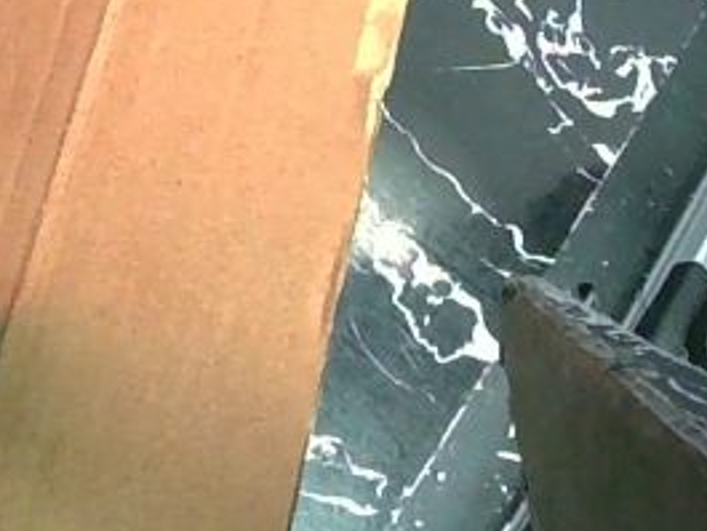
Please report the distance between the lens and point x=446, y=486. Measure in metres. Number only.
0.338
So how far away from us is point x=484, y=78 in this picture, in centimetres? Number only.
34.8
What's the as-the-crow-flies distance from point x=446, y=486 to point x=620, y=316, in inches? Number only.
3.6
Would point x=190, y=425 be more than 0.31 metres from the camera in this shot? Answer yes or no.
No.
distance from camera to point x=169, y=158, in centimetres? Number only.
14.9
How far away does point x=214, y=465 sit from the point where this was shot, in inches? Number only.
5.1
